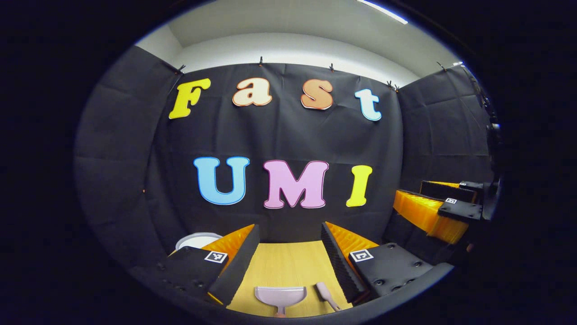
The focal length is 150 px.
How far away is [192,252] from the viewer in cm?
6.2

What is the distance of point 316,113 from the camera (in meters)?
0.62

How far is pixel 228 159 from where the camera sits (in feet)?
1.95

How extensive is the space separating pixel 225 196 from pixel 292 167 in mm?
342

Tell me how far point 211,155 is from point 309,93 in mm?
562

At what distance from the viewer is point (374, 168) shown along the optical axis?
66.7 cm

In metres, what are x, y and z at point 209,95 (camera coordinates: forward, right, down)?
(0.559, -0.391, -0.389)

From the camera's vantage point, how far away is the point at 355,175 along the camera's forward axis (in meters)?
0.66

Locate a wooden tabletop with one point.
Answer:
(288, 266)

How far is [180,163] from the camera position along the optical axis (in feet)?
1.91

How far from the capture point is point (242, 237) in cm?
10.6

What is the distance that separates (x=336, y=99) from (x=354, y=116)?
0.14 metres

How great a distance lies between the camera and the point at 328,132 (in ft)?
2.08

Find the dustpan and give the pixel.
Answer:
(280, 296)

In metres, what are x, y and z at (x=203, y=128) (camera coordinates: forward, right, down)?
(0.571, -0.399, -0.192)

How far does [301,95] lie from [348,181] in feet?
1.70
